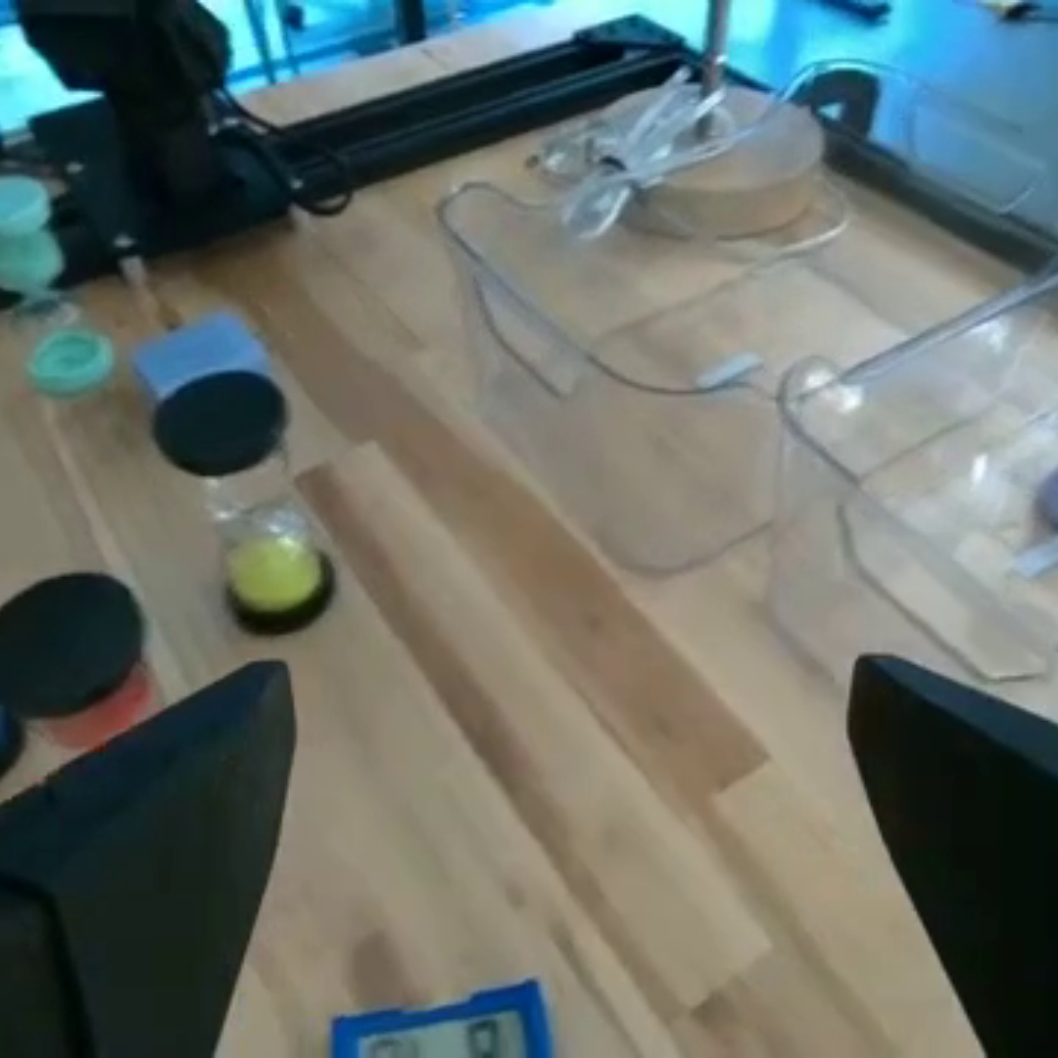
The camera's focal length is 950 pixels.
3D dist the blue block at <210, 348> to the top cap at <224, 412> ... 0.162 metres.
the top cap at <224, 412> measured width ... 0.043 metres.
